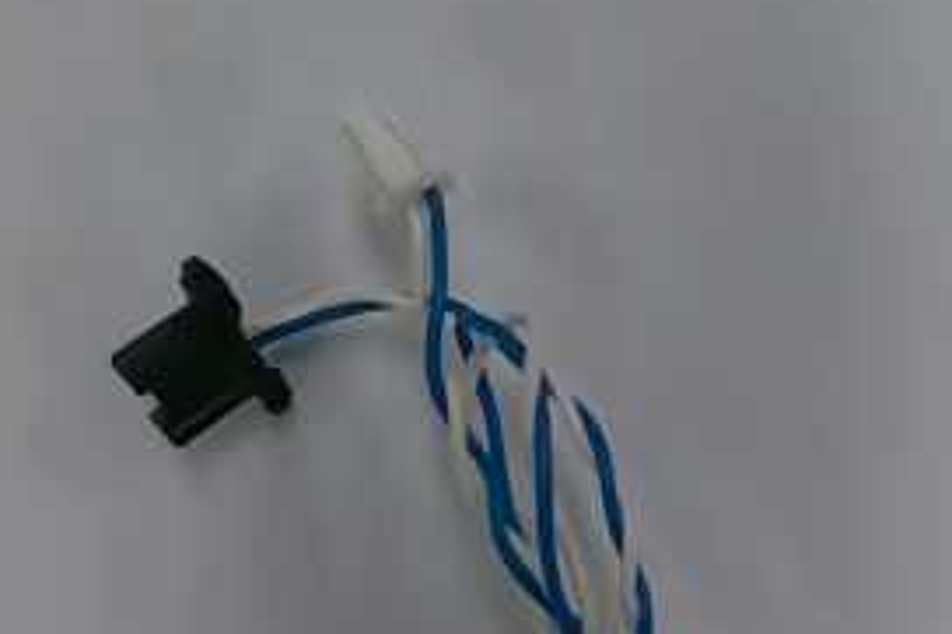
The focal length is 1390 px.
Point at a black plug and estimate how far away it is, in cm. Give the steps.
Position in the image: (201, 355)
Opposite edges: (148, 399), (244, 329)
Size in the image = sqrt((244 - 148)^2 + (399 - 329)^2) = 119 px
Real size: about 1.0 cm
Depth = focal length * real size / size in the image = 1390 * 1.0 / 119 = 11.7 cm
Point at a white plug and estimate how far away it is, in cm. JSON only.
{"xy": [386, 162], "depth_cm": 11.1}
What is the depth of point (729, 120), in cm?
11.1
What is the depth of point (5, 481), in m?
0.12
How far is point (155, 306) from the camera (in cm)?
11.3
